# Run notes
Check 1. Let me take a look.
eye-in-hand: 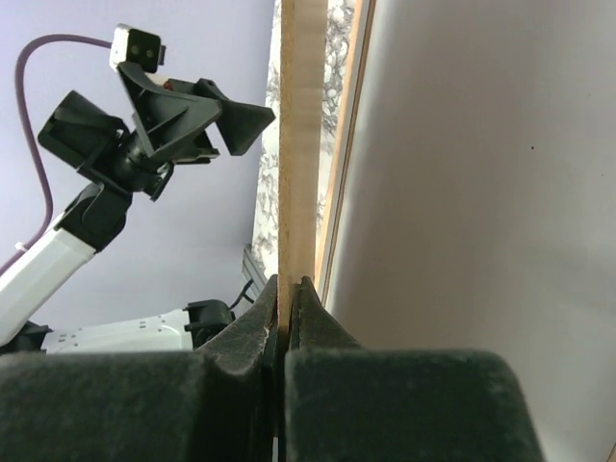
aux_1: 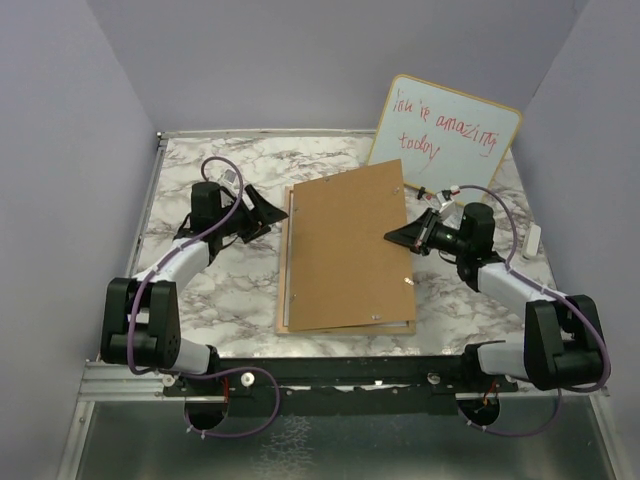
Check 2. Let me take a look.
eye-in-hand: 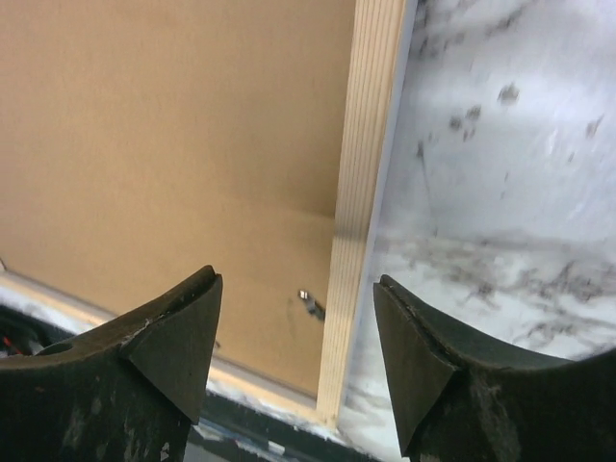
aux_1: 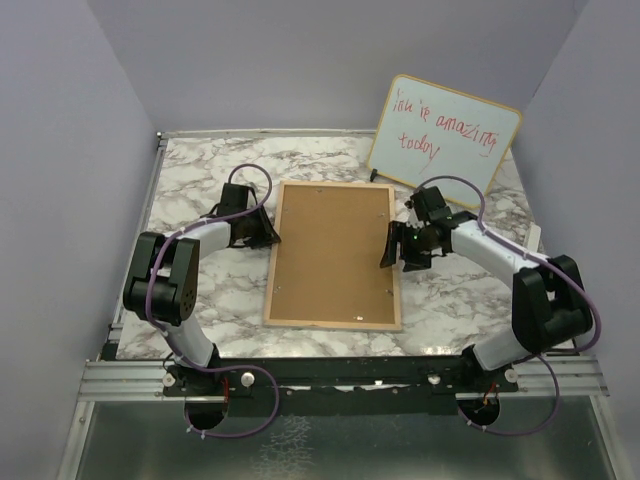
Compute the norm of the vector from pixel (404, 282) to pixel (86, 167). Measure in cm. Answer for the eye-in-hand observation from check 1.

37.4 centimetres.

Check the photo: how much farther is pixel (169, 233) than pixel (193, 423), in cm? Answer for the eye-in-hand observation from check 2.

11.2 centimetres.

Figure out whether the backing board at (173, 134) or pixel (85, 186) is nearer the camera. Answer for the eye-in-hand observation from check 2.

The backing board at (173, 134).

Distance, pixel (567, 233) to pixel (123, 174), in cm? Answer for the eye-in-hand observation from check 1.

44.0 centimetres.

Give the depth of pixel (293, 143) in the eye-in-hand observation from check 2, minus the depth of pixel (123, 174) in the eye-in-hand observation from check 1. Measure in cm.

-28.1 centimetres.

